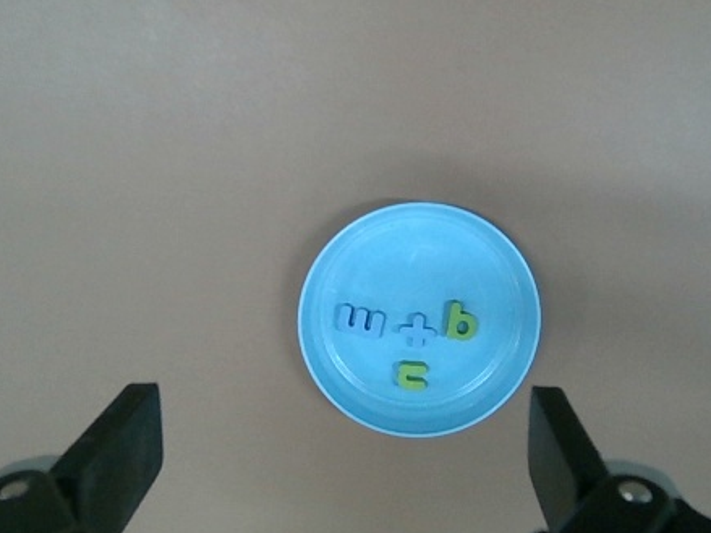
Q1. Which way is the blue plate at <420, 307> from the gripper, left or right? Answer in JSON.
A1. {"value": "right"}

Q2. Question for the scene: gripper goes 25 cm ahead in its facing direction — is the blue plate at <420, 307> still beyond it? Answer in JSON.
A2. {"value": true}

